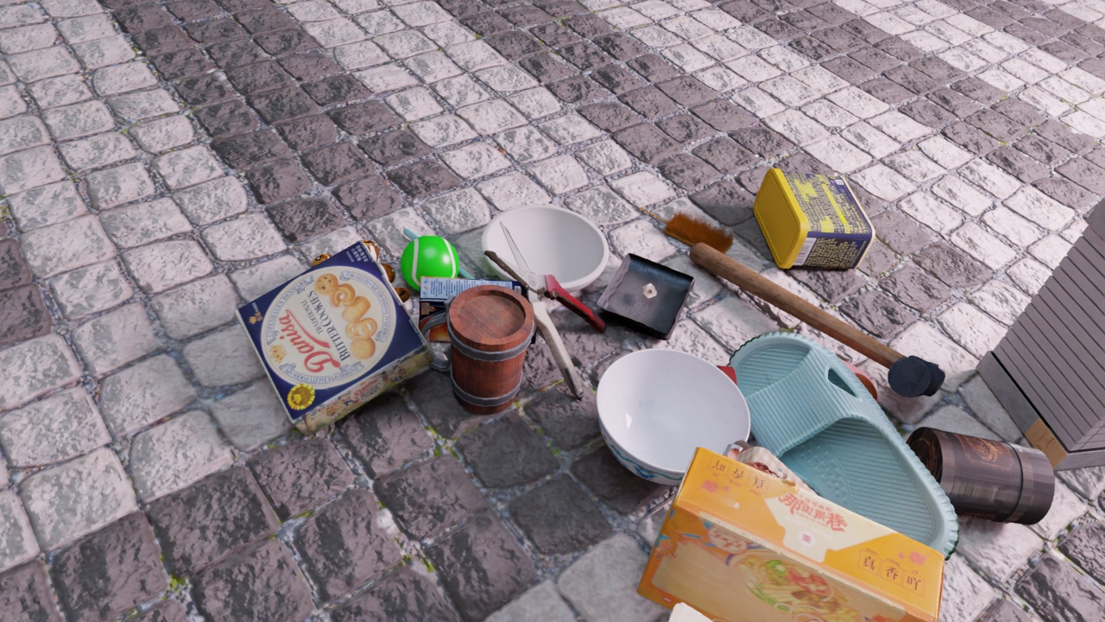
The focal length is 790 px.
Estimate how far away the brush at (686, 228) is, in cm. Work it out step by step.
Edges: (640, 209), (732, 244)
Actual span across the view ≈ 12.8 cm
Apparent span = √((732 − 640)² + (244 − 209)²) = 98 px
Depth = focal length × actual span ÷ apparent span = 790 × 12.8 ÷ 98 = 103.2 cm
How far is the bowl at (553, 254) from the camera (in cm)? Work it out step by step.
Edges: (501, 212), (593, 282)
Actual span across the view ≈ 13.6 cm
Apparent span = √((593 − 501)² + (282 − 212)²) = 116 px
Depth = focal length × actual span ÷ apparent span = 790 × 13.6 ÷ 116 = 92.6 cm
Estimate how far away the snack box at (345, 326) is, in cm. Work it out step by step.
Edges: (268, 380), (402, 303)
Actual span across the view ≈ 15.1 cm
Apparent span = √((402 − 268)² + (380 − 303)²) = 155 px
Depth = focal length × actual span ÷ apparent span = 790 × 15.1 ÷ 155 = 77.0 cm
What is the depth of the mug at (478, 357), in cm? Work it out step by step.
Edges: (478, 285), (478, 414)
Actual span across the view ≈ 12.7 cm
Apparent span = 414 − 285 = 129 px
Depth = focal length × actual span ÷ apparent span = 790 × 12.7 ÷ 129 = 77.8 cm
